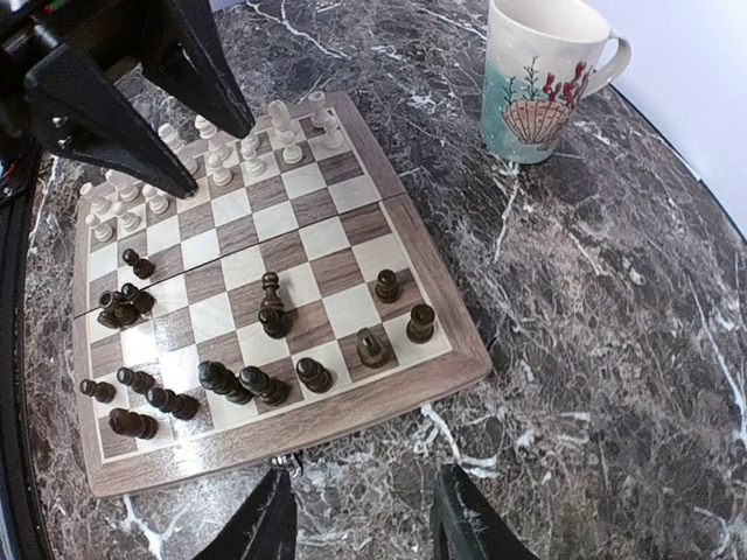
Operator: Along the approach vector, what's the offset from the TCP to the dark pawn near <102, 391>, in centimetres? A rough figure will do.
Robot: 11 cm.
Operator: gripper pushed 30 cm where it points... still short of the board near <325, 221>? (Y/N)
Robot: N.
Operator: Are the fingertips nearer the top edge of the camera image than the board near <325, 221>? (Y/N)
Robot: N.
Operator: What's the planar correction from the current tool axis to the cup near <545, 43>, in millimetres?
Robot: 119 mm to the right, 136 mm up.
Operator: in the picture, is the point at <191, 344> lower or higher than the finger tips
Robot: Higher.
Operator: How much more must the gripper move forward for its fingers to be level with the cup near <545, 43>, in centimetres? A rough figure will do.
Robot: 20 cm.
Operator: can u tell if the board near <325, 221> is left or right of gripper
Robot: Left.
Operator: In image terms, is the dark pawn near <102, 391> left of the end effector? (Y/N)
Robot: Y.
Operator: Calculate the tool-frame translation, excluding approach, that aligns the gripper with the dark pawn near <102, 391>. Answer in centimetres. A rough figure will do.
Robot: 18 cm to the left, 8 cm down.
